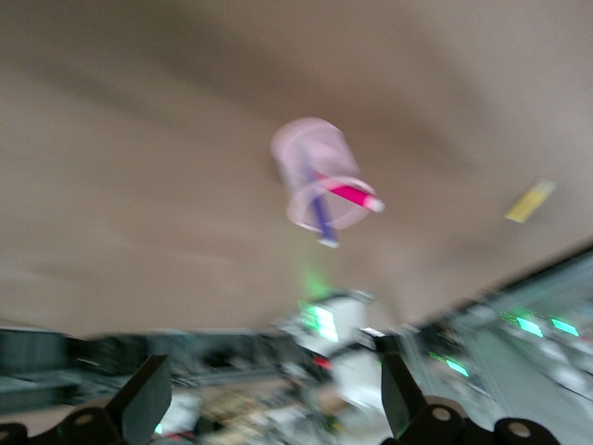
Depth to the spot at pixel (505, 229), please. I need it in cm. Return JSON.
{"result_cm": 87.6}
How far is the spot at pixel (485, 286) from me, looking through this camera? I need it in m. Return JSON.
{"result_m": 1.308}
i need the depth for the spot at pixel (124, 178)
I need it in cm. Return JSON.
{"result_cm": 41.3}
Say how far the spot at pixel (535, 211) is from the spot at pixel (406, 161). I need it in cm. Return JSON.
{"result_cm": 50.2}
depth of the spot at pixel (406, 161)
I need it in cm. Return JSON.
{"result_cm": 52.8}
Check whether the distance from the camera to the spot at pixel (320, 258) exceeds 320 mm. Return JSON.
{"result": true}
